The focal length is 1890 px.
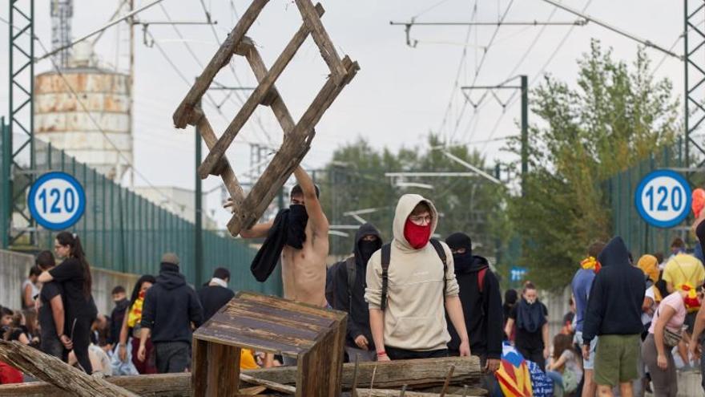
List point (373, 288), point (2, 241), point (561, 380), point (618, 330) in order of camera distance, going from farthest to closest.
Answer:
1. point (2, 241)
2. point (561, 380)
3. point (618, 330)
4. point (373, 288)

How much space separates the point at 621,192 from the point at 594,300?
1923cm

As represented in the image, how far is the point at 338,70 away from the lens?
9.90 meters

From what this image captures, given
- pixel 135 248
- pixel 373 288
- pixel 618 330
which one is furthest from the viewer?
pixel 135 248

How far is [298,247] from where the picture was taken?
42.0 feet

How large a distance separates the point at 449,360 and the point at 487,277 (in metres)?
3.42

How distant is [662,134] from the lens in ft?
131

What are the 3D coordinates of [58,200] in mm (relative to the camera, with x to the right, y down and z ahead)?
(-4022, 33, 25766)

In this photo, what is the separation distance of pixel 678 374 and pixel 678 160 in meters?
10.7

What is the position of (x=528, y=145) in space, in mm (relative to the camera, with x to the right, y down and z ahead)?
(3951, -1188, 42375)

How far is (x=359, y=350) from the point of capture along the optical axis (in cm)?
1331

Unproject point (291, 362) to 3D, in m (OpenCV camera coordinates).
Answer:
(-0.42, 1.12, 12.85)

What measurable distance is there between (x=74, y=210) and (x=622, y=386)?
11.1 meters

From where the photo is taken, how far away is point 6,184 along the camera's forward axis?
107 ft

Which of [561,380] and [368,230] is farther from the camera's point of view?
[561,380]

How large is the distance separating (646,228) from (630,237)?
2.43 meters

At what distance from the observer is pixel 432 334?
12172mm

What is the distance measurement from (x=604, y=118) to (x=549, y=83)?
4.81 ft

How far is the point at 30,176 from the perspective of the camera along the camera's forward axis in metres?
33.0

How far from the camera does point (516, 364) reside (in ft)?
50.1

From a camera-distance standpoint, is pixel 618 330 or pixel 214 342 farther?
pixel 618 330

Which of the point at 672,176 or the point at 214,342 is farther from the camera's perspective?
the point at 672,176

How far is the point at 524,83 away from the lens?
51.1m
